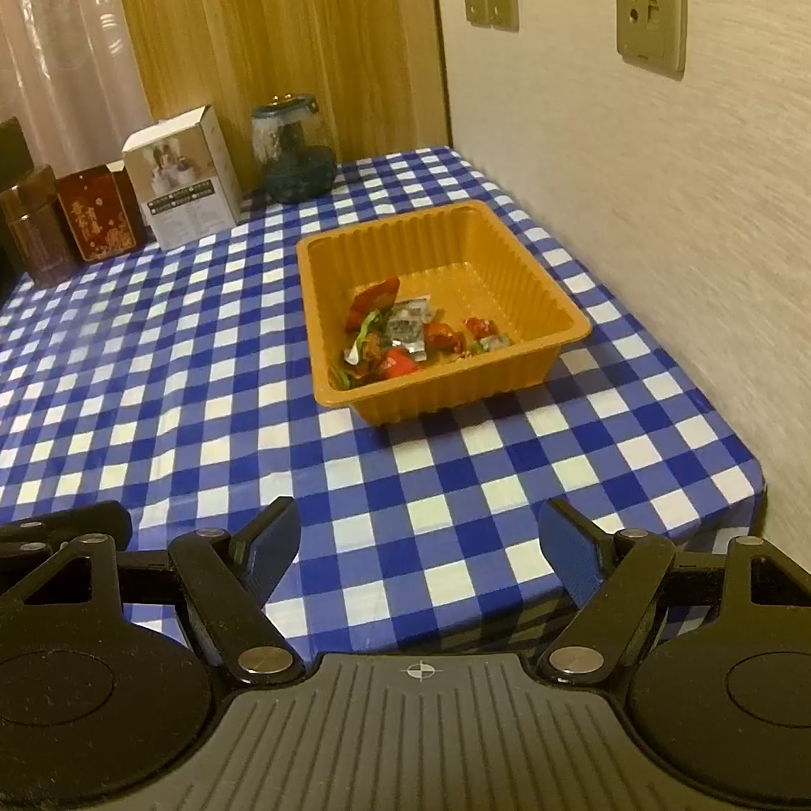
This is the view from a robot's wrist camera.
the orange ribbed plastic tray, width 213 mm
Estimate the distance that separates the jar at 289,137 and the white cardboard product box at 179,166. 172 mm
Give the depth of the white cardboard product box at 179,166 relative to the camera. 678 mm
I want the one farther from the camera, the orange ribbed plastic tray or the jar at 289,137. the jar
